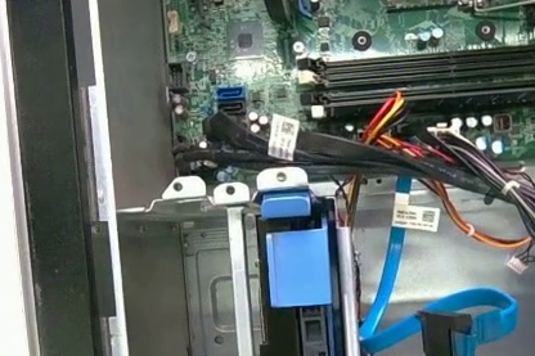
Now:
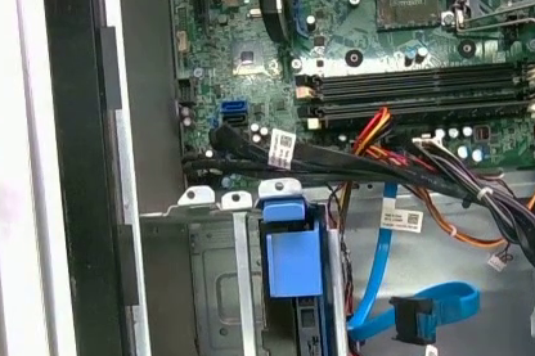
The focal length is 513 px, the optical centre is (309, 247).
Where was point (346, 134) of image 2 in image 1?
[353, 123]
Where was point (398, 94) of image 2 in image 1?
[410, 80]
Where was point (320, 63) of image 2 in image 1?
[325, 46]
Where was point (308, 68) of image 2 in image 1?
[311, 52]
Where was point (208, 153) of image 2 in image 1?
[202, 144]
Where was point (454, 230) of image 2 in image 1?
[472, 229]
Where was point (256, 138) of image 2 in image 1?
[255, 127]
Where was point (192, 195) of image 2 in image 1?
[179, 188]
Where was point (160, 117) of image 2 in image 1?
[149, 105]
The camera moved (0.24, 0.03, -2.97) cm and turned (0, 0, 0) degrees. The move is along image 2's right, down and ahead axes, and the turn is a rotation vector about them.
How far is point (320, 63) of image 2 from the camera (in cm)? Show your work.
Match in image 1: (325, 46)
Lens distortion: small
With the camera's turn undone = (325, 46) rotated by (0, 0, 0) degrees = (325, 46)
Disparity in y = 46 - 63 = -17 px
Pixels from centre = 46 - 247 = -201 px
Depth = (focal length * move down - pixels from centre * move ahead) / disparity = (513 * 0.03 - (-201) * (-2.97)) / (-17) = (15.39 - 596.97) / (-17) = -581.58 / (-17) = 34.2 cm
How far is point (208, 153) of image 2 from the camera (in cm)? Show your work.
Match in image 1: (202, 144)
Lens distortion: small
With the camera's turn undone = (202, 144) rotated by (0, 0, 0) degrees = (202, 144)
Disparity in y = 144 - 153 = -9 px, too small to triangulate
Depth ≈ 33.1 cm
